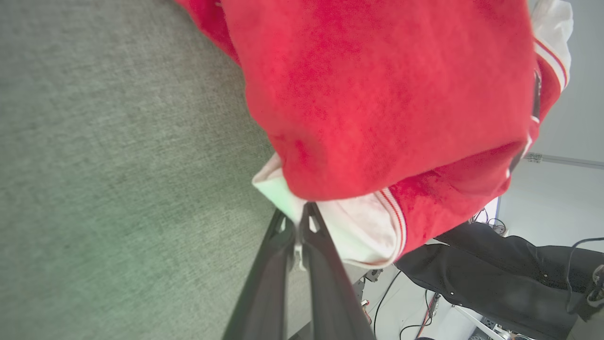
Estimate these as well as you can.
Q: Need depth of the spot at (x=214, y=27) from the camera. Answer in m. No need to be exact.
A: 0.08
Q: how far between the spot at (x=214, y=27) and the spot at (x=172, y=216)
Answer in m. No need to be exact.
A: 0.07
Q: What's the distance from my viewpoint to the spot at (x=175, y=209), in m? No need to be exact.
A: 0.09
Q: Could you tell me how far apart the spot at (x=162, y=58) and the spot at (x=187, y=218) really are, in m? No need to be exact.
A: 0.06
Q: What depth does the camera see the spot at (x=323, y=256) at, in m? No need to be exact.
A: 0.07
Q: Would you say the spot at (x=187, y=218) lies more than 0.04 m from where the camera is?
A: Yes.
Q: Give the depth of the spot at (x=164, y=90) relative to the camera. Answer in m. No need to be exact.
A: 0.08
